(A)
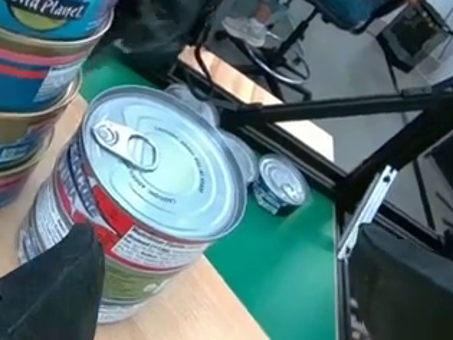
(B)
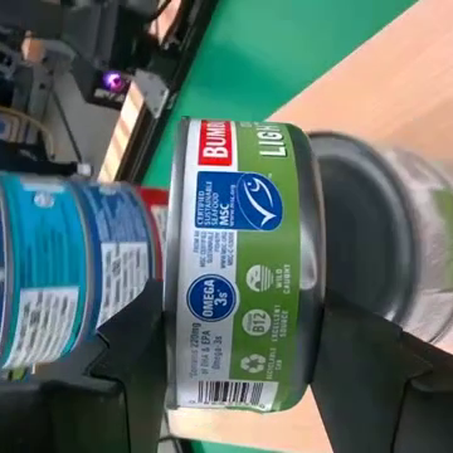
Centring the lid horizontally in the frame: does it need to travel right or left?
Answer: Left.
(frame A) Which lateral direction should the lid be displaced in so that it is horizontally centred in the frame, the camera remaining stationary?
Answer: Right.
